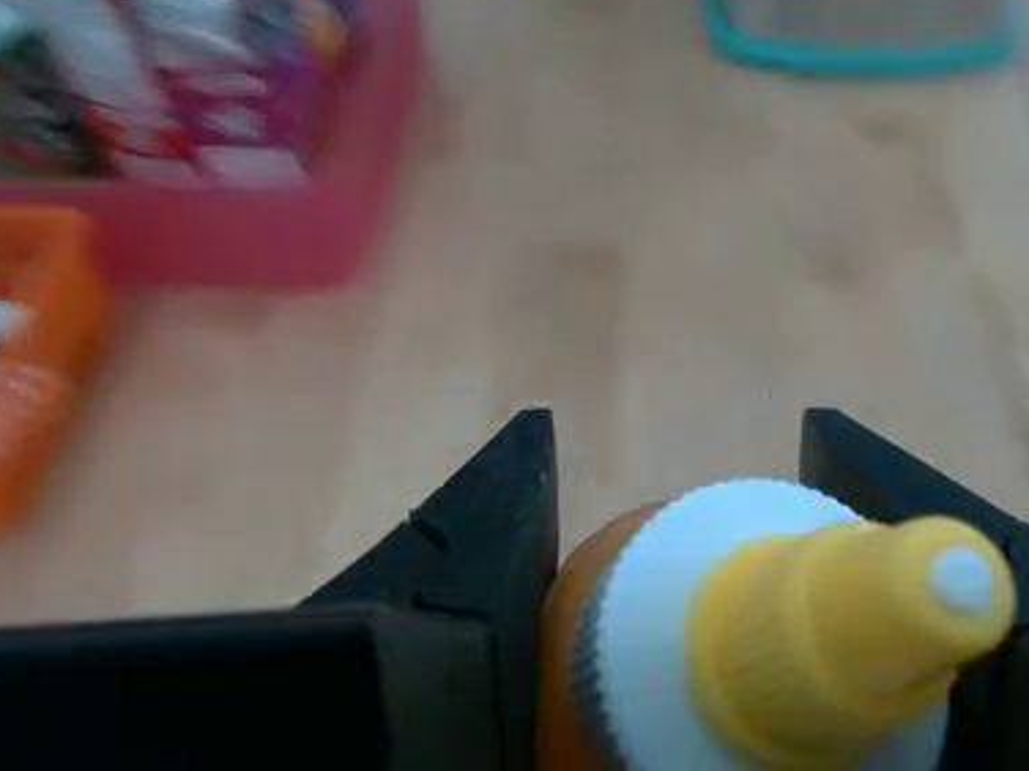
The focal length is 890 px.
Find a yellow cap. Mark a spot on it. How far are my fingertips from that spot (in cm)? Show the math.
Where the fingertips would meet: pixel (685, 442), depth ≈ 11.0 cm
Yellow cap: pixel (844, 616), depth ≈ 5.5 cm
Ahead = object depth - fingertip depth = 5.5 - 11.0 = -5.5 cm
Right of the fingertips ≈ 0.5 cm
Down from the fingertips ≈ 0.2 cm
Straight-line distance = √(ahead² + right² + down²) = √((-5.5)² + 0.5² + 0.2²) = 5.5 cm
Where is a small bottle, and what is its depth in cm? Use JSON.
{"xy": [764, 621], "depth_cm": 5.9}
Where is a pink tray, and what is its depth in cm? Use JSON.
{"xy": [187, 233], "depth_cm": 34.3}
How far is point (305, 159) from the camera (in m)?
0.353
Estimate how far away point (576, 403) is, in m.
0.321
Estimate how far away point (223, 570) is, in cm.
28.8
